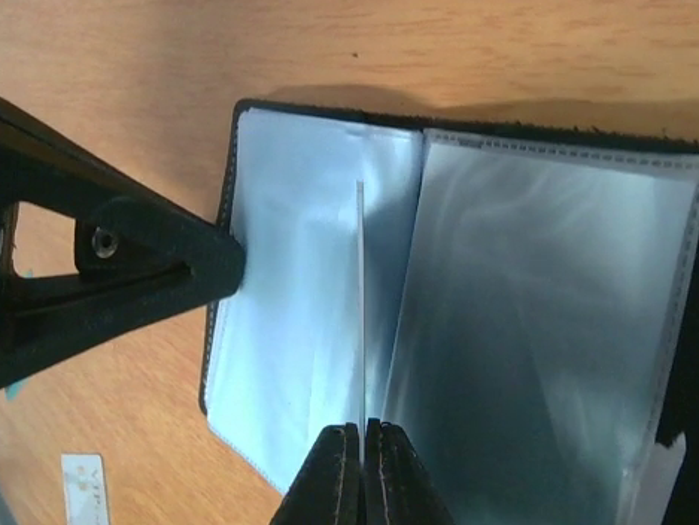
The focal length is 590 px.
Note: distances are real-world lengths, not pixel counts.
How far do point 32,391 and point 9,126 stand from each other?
0.26 meters

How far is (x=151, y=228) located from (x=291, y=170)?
38 millimetres

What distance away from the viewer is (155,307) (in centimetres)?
15.9

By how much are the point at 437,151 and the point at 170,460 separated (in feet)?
0.55

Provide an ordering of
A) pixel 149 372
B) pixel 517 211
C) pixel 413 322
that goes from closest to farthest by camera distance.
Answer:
pixel 517 211, pixel 413 322, pixel 149 372

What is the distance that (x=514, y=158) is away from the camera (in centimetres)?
10.2

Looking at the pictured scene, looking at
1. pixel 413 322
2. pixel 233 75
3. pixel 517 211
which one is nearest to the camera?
pixel 517 211

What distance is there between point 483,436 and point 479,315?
21mm

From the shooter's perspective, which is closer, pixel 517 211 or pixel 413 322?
pixel 517 211

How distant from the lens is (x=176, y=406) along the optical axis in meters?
0.22

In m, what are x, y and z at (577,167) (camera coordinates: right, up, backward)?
(0.036, 0.015, -0.091)

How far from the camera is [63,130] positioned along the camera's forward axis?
0.978 ft

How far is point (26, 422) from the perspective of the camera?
1.156 feet

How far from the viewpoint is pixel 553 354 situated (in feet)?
0.31

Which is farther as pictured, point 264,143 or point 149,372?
point 149,372

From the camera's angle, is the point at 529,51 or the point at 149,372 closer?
the point at 529,51

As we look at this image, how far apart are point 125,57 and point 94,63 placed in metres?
0.03

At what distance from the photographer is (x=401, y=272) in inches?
4.88

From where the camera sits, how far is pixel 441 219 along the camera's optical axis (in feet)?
0.38

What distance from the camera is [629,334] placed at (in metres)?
0.08

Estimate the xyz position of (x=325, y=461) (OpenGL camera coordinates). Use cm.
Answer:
(-0.3, -2.7, -7.9)

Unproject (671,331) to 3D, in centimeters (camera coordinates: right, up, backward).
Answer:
(4.4, -0.9, -7.9)

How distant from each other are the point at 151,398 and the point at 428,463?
6.04 inches
